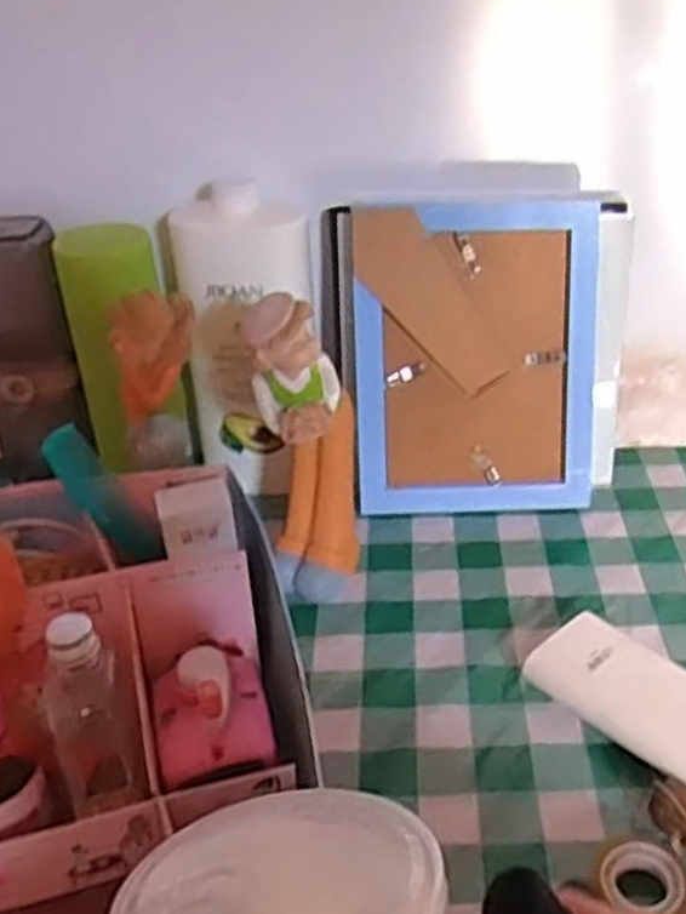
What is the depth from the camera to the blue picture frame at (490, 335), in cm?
66.9
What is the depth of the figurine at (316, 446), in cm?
57.9
